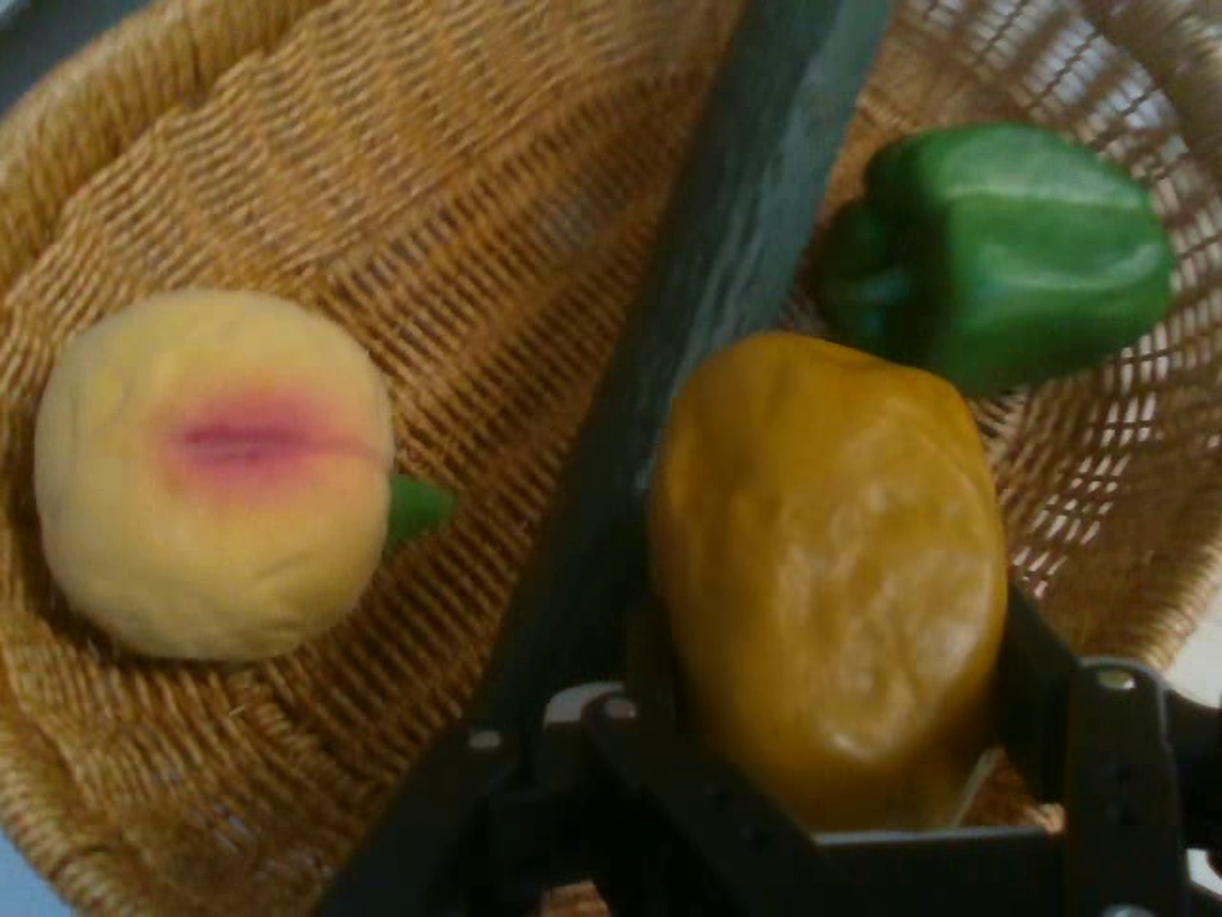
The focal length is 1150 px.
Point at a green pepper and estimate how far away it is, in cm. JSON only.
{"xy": [999, 258], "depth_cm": 28.9}
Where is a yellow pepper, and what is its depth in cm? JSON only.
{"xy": [829, 543], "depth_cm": 14.9}
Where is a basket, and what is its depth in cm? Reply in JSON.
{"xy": [443, 176], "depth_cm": 33.6}
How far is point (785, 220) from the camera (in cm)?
27.7
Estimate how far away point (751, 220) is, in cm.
27.4
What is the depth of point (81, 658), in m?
0.260
